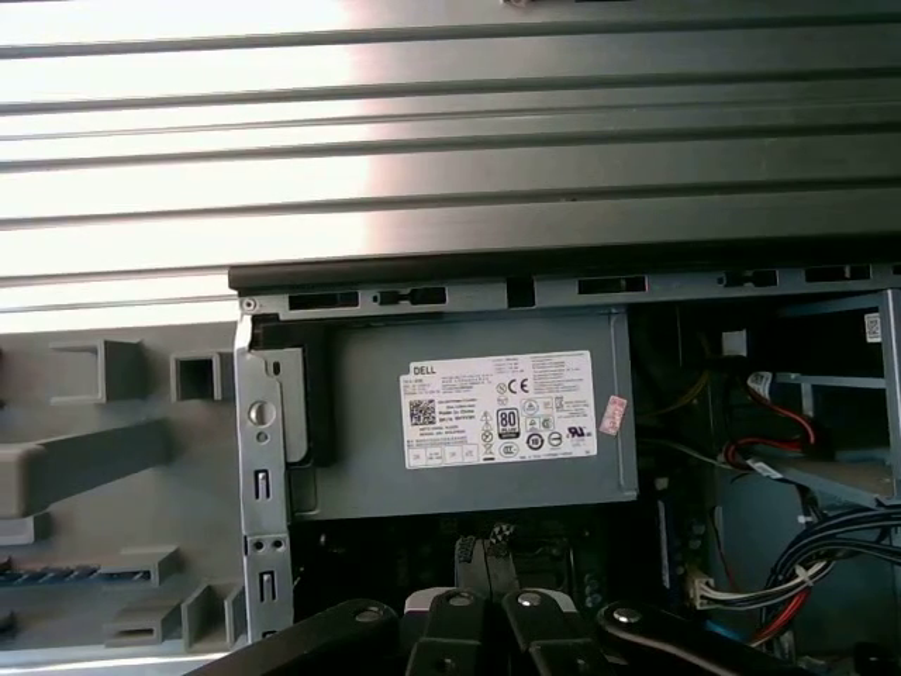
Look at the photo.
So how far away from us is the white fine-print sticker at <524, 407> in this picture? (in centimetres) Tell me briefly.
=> The camera sees the white fine-print sticker at <524, 407> at a depth of 22.4 centimetres.
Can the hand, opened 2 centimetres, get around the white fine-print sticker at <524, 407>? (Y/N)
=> N
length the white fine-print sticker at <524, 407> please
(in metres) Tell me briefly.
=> Judging from the image, the white fine-print sticker at <524, 407> is about 0.076 metres long.
